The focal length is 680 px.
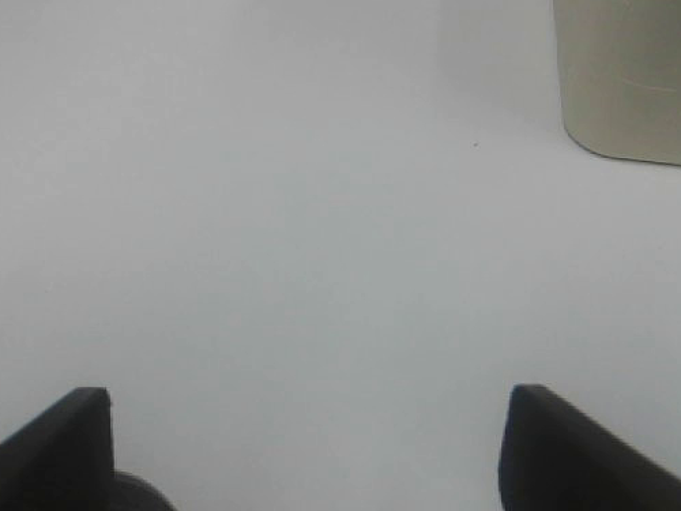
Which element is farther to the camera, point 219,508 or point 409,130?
point 409,130

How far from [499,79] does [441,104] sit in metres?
0.045

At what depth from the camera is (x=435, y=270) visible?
0.384m

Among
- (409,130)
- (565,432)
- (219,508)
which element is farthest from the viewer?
(409,130)

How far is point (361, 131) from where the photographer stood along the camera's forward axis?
0.440 meters

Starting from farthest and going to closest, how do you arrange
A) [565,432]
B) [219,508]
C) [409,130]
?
[409,130] → [219,508] → [565,432]

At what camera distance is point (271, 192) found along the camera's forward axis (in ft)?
1.353

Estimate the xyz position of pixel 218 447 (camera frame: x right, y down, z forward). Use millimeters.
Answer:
(-59, 93, 328)

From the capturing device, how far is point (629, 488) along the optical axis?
8.6 centimetres

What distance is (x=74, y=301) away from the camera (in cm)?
37.1

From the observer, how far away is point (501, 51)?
0.481 m

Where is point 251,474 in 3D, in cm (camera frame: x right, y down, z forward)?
(-4.2, 10.4, 32.1)

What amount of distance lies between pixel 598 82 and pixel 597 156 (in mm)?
53

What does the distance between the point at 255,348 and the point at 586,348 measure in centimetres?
17.1

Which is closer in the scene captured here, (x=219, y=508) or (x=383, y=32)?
(x=219, y=508)

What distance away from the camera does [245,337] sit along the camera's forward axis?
0.360 metres

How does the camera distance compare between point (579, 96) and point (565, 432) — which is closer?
point (565, 432)

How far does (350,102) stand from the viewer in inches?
17.90

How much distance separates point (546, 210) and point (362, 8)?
21.3 centimetres

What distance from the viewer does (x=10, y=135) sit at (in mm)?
437

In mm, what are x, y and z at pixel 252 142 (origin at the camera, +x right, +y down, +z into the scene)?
(-56, -72, 434)

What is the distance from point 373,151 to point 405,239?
0.225ft

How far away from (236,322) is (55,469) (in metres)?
0.273
